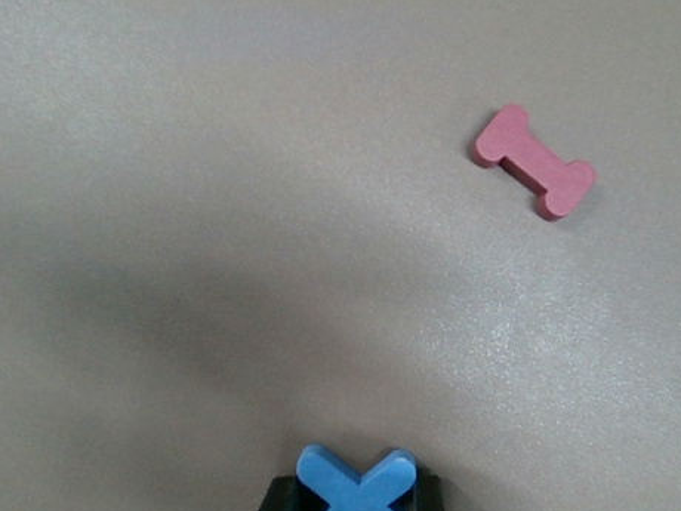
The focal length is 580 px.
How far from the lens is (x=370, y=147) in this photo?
6.25 inches

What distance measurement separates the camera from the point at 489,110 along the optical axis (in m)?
0.158

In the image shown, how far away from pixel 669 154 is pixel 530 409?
0.081 meters

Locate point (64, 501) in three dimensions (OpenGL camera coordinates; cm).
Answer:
(-7.4, -6.7, -15.7)

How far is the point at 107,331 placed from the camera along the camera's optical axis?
0.523 feet

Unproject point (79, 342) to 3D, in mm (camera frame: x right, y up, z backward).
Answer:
(-70, -24, -160)

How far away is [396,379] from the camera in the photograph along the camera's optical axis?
0.154m

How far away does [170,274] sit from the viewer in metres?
0.159

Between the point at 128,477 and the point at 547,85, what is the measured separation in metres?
0.157

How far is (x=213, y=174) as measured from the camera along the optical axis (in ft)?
0.527

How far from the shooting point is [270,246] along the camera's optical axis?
6.23 inches

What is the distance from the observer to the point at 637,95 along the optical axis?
15.5 cm

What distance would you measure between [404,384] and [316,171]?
63 millimetres

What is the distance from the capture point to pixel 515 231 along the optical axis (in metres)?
0.155

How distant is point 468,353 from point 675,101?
0.091 m

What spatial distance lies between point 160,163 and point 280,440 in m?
0.082

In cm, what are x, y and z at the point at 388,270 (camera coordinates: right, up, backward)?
(1.3, -0.4, -15.6)

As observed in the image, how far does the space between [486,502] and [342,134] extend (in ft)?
0.356
